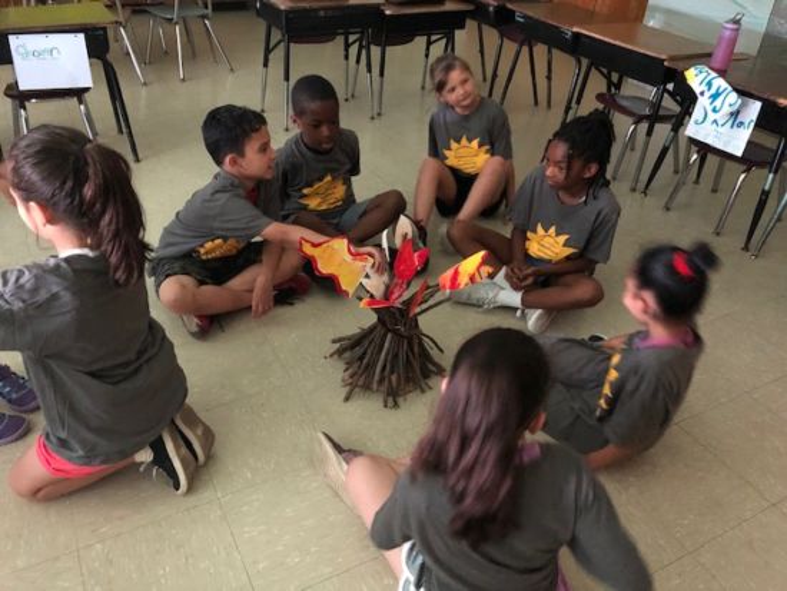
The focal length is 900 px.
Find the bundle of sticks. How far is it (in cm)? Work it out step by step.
Location: (391, 351)
Edge pixels: (345, 401), (442, 298)
Size in pixels = √((442 - 345)² + (401 - 298)²) = 141 px
True size ≈ 44.8 cm
Distance from the camera = focal length × true size / size in pixels = 900 × 44.8 / 141 = 286.0 cm
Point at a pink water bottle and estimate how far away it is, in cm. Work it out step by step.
Location: (726, 43)
Edge pixels: (717, 72), (737, 13)
Size in pixels = √((737 - 717)² + (72 - 13)²) = 62 px
True size ≈ 26.1 cm
Distance from the camera = focal length × true size / size in pixels = 900 × 26.1 / 62 = 378.9 cm
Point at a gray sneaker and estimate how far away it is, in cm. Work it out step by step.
Location: (478, 295)
Edge pixels: (451, 296), (501, 289)
Size in pixels = √((501 - 451)² + (296 - 289)²) = 50 px
True size ≈ 18.4 cm
Distance from the camera = focal length × true size / size in pixels = 900 × 18.4 / 50 = 331.2 cm
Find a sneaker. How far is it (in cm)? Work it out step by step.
Location: (335, 464)
Edge pixels: (325, 432), (349, 507)
Size in pixels = √((349 - 325)² + (507 - 432)²) = 79 px
True size ≈ 21.9 cm
Distance from the camera = focal length × true size / size in pixels = 900 × 21.9 / 79 = 249.5 cm
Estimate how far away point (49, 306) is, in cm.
213.2
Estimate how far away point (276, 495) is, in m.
2.548
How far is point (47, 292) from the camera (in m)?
2.128
